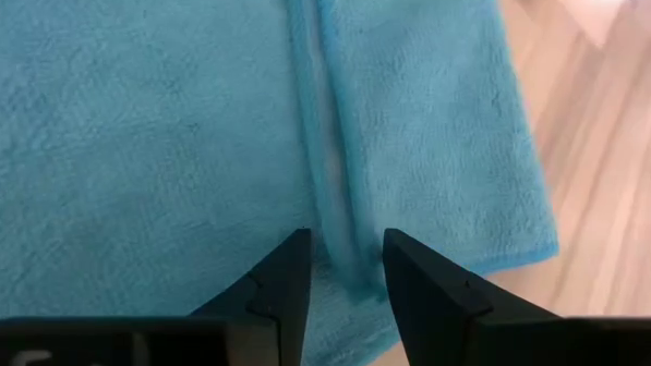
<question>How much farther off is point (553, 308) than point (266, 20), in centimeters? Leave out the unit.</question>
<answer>4.3</answer>
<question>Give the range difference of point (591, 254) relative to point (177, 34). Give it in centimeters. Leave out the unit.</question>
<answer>7.4</answer>
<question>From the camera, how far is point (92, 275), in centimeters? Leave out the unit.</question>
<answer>9.1</answer>
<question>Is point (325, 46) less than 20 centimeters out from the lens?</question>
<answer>Yes</answer>
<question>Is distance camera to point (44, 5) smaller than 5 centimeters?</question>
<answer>No</answer>
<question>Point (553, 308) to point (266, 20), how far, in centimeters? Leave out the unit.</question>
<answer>17.1</answer>
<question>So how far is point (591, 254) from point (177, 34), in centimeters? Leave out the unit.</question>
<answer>20.6</answer>
